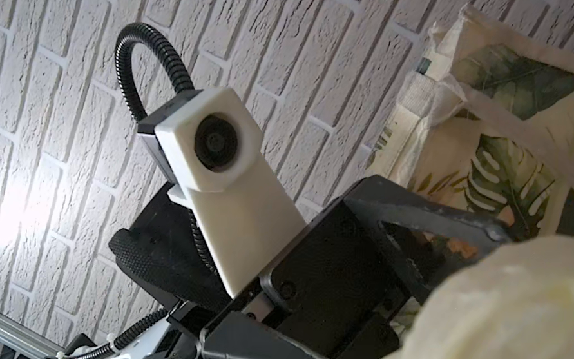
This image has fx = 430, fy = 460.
[INFO] camera-to-surface at (415, 54) distance: 26 in
[INFO] camera-to-surface at (440, 82) distance: 11 in
[INFO] camera-to-surface at (239, 334) distance: 6 in
[INFO] camera-to-surface at (62, 112) distance: 29 in
[INFO] camera-to-surface at (53, 49) distance: 28 in
[INFO] camera-to-surface at (245, 44) distance: 27 in
[INFO] lens-to-surface at (252, 191) distance: 8 in
